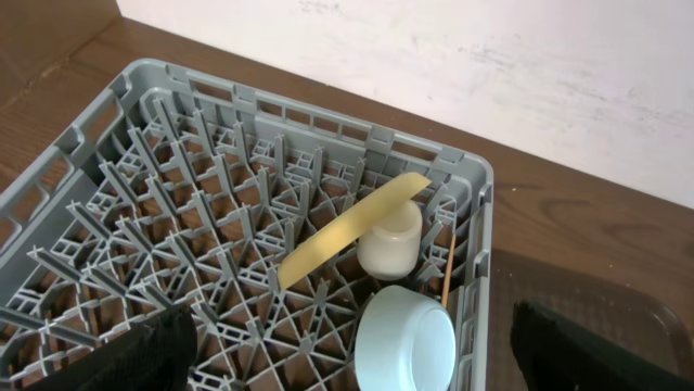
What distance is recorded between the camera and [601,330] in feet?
1.513

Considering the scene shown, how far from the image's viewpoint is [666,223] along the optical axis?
1.894 ft

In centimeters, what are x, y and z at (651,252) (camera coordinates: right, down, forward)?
(46.8, 8.8, 54.1)

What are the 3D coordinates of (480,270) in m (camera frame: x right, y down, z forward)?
(0.143, 0.082, 0.386)

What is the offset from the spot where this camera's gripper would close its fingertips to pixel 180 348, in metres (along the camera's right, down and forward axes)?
(-0.047, 0.009, 0.004)

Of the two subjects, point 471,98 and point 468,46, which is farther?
point 471,98

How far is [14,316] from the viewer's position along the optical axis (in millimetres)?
351

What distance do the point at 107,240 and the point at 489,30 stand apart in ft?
1.821

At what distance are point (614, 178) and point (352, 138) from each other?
0.467 m

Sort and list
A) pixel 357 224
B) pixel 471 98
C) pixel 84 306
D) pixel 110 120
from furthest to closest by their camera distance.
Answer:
1. pixel 471 98
2. pixel 110 120
3. pixel 84 306
4. pixel 357 224

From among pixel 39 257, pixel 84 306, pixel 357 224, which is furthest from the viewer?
pixel 84 306

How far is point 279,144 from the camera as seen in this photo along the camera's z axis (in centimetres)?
49.5

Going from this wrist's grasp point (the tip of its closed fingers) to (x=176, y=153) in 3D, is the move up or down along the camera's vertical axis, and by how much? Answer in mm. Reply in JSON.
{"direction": "up", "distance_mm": 85}

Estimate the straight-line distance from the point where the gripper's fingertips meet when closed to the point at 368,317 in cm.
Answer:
25.2

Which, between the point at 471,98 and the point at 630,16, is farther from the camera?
the point at 471,98

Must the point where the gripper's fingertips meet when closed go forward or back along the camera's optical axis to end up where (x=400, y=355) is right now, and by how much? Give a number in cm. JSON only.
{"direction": "forward", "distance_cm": 20.7}

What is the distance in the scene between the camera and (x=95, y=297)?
398 millimetres

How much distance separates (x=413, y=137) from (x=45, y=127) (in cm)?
53.0

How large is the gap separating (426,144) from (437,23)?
0.579ft

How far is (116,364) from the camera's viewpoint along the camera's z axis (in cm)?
7.4

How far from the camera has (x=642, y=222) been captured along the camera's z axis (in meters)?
0.571

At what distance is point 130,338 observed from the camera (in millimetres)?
79

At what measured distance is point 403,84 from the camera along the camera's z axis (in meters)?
0.583

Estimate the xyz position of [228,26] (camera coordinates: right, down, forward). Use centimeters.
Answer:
(-20.9, -29.0, 60.0)

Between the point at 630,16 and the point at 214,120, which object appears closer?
the point at 630,16

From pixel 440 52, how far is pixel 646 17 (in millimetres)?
240

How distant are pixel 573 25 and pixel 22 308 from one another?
28.32 inches
